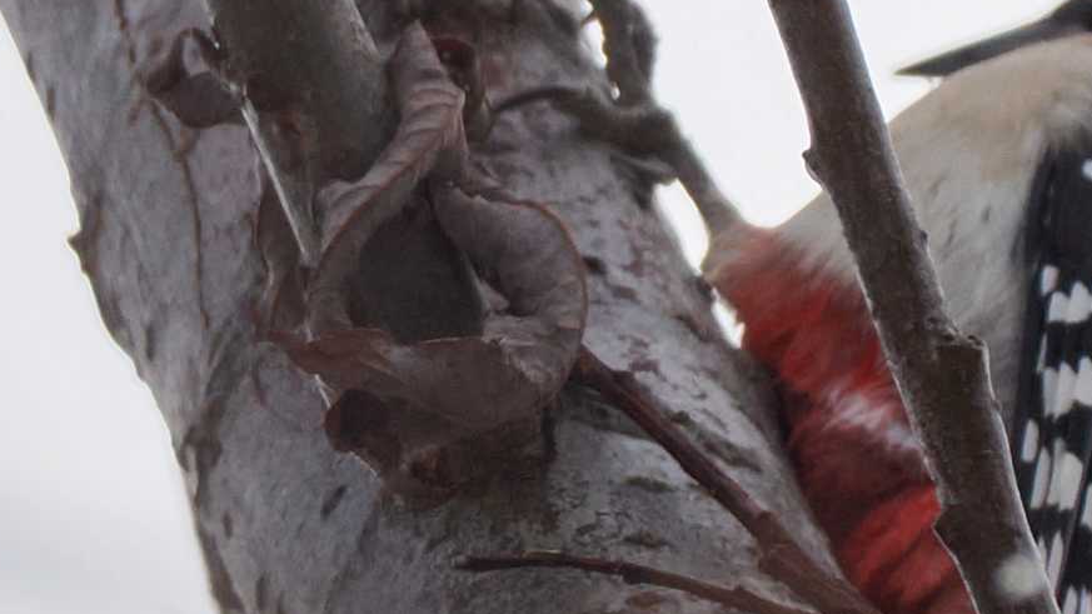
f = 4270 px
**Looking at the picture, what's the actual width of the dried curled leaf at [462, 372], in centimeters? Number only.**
4.5

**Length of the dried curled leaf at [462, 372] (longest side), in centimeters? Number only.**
6.6

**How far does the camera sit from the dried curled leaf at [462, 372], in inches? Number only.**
24.2

